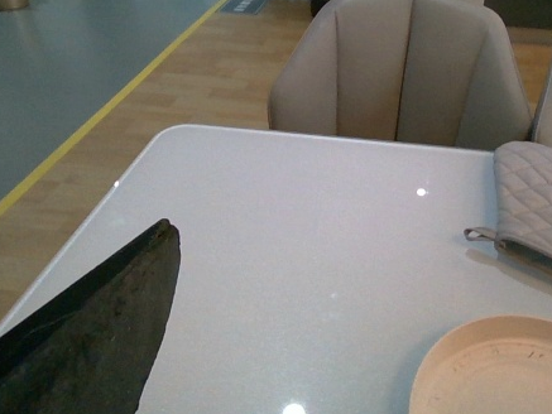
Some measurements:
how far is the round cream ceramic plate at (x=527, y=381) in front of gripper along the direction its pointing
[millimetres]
Around 191mm forward.

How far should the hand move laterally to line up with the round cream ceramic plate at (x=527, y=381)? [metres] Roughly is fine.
About 0.16m right.

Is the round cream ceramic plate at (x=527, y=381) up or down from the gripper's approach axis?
You'd move down.

